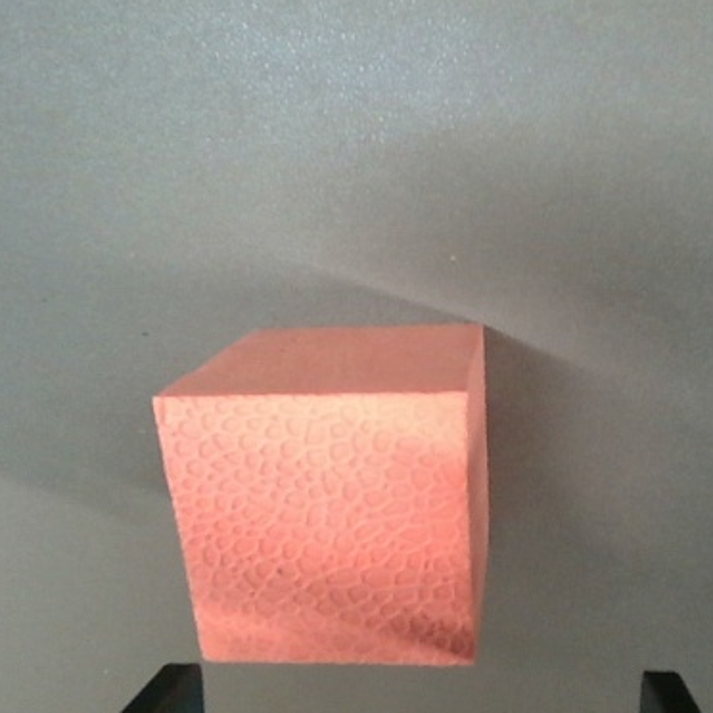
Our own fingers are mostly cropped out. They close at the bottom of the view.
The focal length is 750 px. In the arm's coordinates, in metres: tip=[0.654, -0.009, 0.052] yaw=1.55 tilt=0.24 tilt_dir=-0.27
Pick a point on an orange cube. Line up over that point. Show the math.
Orange cube: pixel (332, 493)
Spot straight below the gripper: (445, 580)
Gap right in the image: about -0.015 m
Gap up in the image: about 0.055 m
Image right, in the arm's axes = (cos(yaw), sin(yaw)) = (cos(1.55), sin(1.55)) = (0.021, 1.000)
Image up, in the arm's axes = (-sin(yaw), cos(yaw)) = (-1.000, 0.021)
Move = gap right * image right + gap up * image up = -0.015 * (0.021, 1.000) + 0.055 * (-1.000, 0.021) = (-0.055, -0.014) m
New position = tip + move = (0.654, -0.009) + (-0.055, -0.014) = (0.599, -0.023) m
Length of the move = sqrt((-0.055)^2 + (-0.014)^2) = 0.057 m
Lined up before moving (within 0.02 m)? 0.057 >= 0.02, so no
